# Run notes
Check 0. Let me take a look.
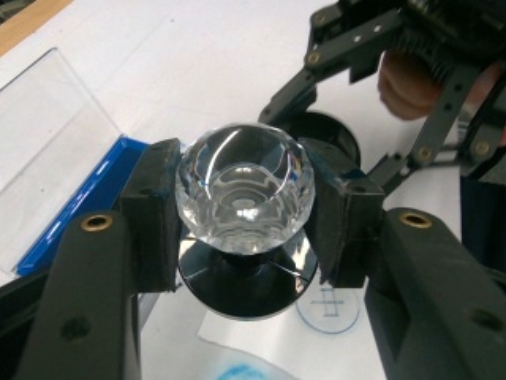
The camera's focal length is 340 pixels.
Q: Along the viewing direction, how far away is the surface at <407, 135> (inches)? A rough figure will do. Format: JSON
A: {"value_in": 12}
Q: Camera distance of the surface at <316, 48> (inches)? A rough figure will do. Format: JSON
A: {"value_in": 7}
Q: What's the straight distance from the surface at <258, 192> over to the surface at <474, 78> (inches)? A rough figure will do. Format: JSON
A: {"value_in": 5}
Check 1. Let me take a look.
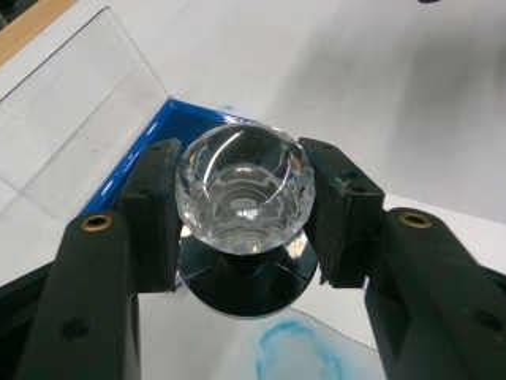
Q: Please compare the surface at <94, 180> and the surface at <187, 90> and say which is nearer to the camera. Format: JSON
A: {"value": "surface at <94, 180>"}
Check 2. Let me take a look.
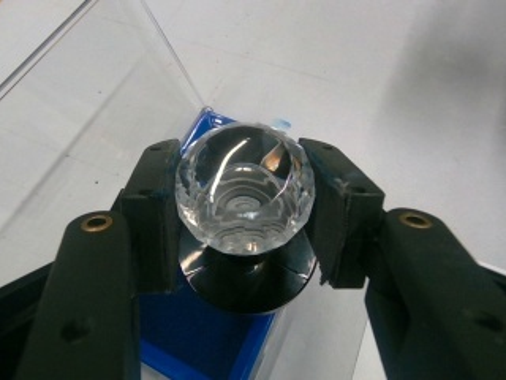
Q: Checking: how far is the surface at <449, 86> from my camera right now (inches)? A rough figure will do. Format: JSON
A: {"value_in": 9}
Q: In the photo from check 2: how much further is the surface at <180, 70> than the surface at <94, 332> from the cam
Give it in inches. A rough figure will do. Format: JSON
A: {"value_in": 8}
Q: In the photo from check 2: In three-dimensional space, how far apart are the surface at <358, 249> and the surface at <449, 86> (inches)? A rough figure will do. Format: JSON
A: {"value_in": 8}
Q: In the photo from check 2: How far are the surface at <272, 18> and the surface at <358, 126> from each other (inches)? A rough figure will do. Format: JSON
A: {"value_in": 4}
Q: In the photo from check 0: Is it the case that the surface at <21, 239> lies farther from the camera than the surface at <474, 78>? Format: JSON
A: {"value": true}
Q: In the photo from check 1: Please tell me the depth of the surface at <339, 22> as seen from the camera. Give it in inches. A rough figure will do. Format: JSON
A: {"value_in": 14}
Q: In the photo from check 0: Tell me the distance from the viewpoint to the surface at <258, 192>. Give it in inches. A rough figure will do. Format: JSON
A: {"value_in": 4}
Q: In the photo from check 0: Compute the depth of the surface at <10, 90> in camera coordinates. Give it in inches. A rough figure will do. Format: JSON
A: {"value_in": 8}
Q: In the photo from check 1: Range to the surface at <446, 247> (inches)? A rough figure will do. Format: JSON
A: {"value_in": 3}
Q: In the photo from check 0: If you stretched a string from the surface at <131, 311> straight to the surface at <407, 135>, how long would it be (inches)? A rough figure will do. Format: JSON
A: {"value_in": 12}
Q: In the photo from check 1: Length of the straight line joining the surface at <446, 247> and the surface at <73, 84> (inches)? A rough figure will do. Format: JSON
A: {"value_in": 9}
